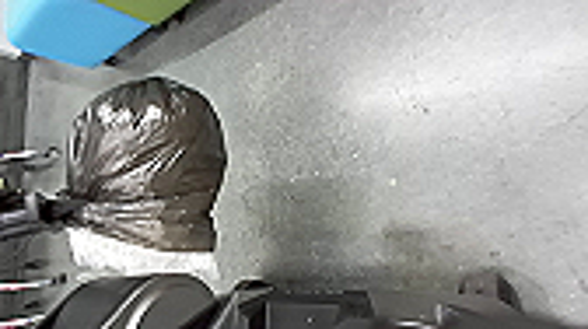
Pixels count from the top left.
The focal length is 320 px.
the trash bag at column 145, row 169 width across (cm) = 24.6
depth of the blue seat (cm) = 126.0
